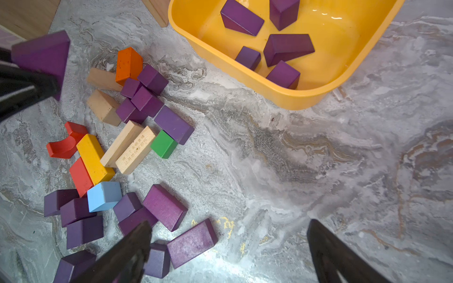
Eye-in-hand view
Operator: The yellow-orange storage bin seen at (345, 26) gets reached by a sideways scan starting at the image centre if the scan goes which way, left or right?
Robot: right
Operator: In a swap of the purple bar seen at (74, 211) and the purple brick seen at (167, 119), is the purple brick seen at (167, 119)'s trip across the image toward the left or right?
Robot: left
Operator: Looking from the bottom of the picture upward, is the purple bar seen at (74, 211) seen later than the purple brick seen at (167, 119)?
Robot: no
Operator: Imagine a barrier running down the right edge of the frame. Which would be nearer to it sideways, the purple brick seen at (167, 119) or the purple bar seen at (74, 211)?
Robot: the purple brick
Operator: Laying a cloth over one half of the frame, left or right, which half leaves the part of the yellow-orange storage bin seen at (345, 26) covered?
Robot: right
